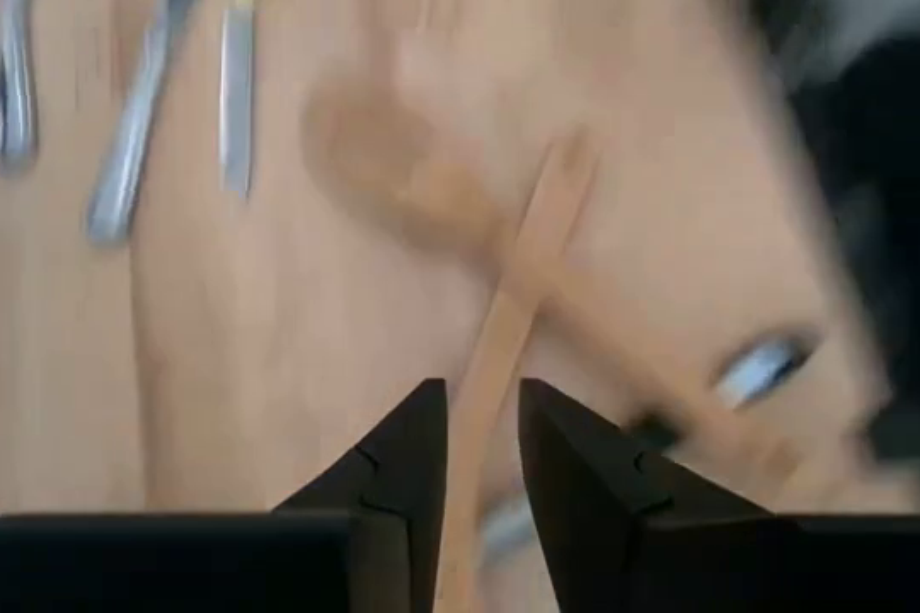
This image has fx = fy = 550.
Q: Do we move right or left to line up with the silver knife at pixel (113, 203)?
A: left
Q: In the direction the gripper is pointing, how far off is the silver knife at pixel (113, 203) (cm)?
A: ~16.3cm
